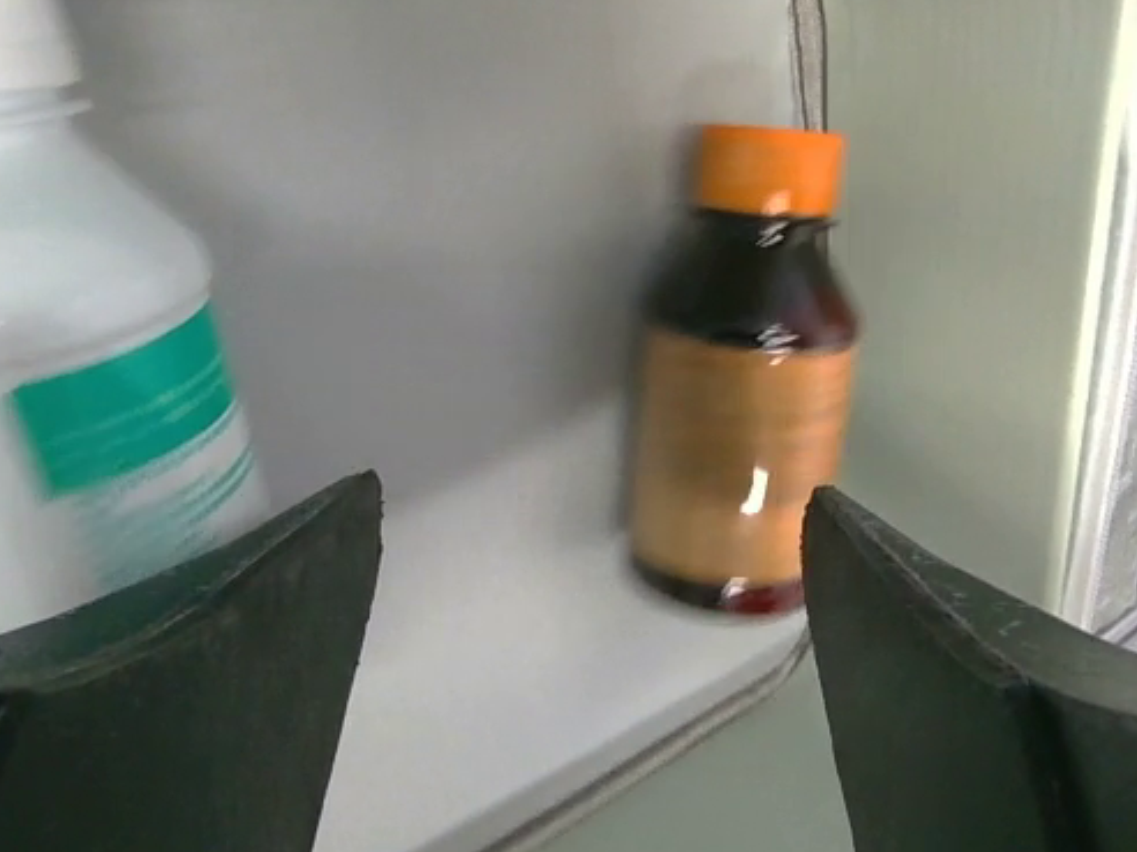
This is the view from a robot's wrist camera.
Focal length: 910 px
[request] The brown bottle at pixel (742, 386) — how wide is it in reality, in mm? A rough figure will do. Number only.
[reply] 45
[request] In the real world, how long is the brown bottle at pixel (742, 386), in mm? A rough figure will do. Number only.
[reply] 100
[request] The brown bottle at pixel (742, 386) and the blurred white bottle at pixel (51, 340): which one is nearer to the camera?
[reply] blurred white bottle
